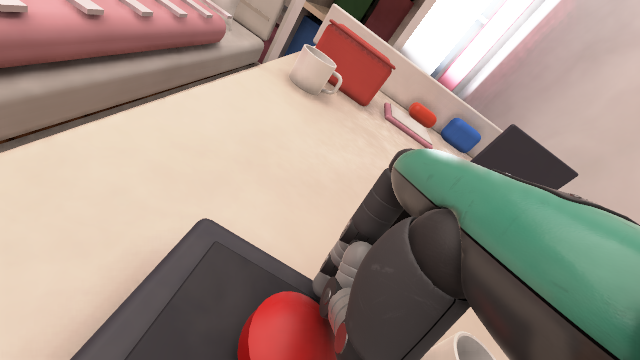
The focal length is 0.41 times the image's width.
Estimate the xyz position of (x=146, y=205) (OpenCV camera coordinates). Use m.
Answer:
(-0.161, 0.024, 0.255)

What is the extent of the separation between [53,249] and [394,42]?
4.776 feet

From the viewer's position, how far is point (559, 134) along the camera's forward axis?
3.867 ft

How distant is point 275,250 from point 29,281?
18.6 cm

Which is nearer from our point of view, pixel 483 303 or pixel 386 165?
pixel 483 303

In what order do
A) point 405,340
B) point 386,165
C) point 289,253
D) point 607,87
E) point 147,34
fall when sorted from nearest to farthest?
point 405,340 → point 289,253 → point 386,165 → point 147,34 → point 607,87

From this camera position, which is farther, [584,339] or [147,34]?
[147,34]

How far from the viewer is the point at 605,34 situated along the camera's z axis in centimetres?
127.8

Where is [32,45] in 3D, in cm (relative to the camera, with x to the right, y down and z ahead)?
(-64.8, -30.3, 61.9)

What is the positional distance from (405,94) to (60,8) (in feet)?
4.085

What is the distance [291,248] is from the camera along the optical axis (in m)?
0.315

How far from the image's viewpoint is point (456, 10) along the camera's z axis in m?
2.040

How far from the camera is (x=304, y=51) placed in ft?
2.263

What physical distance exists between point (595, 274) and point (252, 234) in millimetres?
278

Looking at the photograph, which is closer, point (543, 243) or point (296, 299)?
point (543, 243)

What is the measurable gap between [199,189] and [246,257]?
0.137 meters

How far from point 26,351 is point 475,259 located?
0.234m

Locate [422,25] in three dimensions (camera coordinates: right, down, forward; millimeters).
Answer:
(793, -1196, 2125)

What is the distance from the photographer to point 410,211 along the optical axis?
12.5 centimetres

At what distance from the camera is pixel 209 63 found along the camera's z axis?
4.525ft

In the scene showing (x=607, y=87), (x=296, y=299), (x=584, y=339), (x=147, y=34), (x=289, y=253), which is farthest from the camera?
(x=607, y=87)

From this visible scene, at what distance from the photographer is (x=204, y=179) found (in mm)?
317

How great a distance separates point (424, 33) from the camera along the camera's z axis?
2.148m
